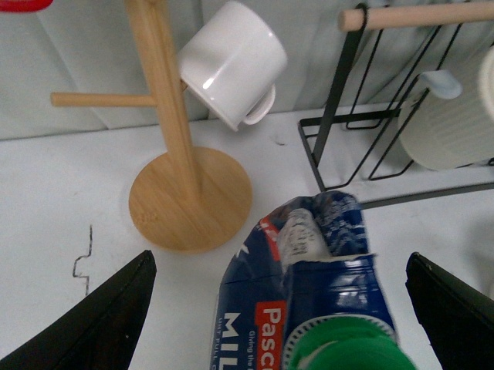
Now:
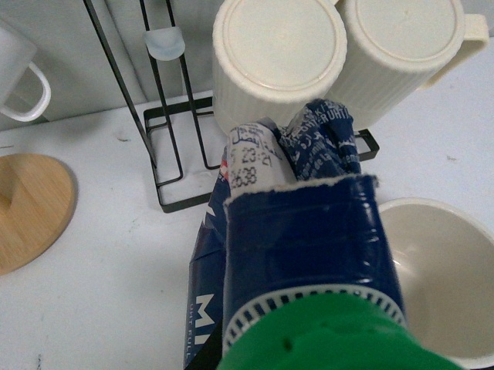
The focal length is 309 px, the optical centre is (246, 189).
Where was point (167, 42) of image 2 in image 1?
[445, 85]
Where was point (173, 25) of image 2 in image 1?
[374, 55]
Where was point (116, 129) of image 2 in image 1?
[272, 133]
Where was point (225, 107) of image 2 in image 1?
[445, 136]
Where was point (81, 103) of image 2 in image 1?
hidden
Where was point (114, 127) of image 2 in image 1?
[270, 131]
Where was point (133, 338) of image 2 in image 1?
hidden
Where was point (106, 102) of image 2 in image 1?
hidden
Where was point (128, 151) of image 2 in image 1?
[287, 155]
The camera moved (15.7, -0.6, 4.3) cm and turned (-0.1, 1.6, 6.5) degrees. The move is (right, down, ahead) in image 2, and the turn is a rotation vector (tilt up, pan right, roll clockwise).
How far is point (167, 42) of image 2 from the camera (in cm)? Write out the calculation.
In image 1: (445, 85)
Lens distortion: small
Without the rotation = (445, 85) rotated by (0.1, -1.6, -6.5) degrees = (420, 65)
Shift in x = 420 - 167 = 253 px
Pixels from centre = 420 - 246 = 174 px
Depth = (focal length × move right - pixels from centre × move ahead) / shift = (309 × 15.7 - 174 × 4.3) / 253 = (4851.3 - 748.2) / 253 = 4103.1 / 253 = 16.2 cm
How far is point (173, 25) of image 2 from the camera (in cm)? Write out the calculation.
In image 1: (374, 55)
Lens distortion: small
Without the rotation = (374, 55) rotated by (0.1, -1.6, -6.5) degrees = (348, 43)
Shift in x = 348 - 173 = 175 px
Pixels from centre = 348 - 246 = 102 px
Depth = (focal length × move right - pixels from centre × move ahead) / shift = (309 × 15.7 - 102 × 4.3) / 175 = (4851.3 - 438.6) / 175 = 4412.7 / 175 = 25.2 cm
